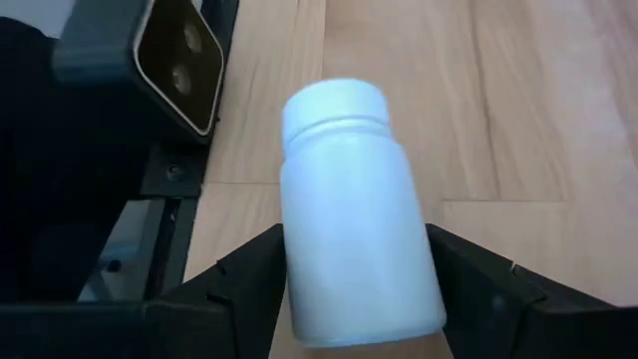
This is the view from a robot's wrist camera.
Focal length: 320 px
Q: What depth does the camera see the white bottle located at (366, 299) at?
(a) 2.9 in (b) 1.4 in
A: a
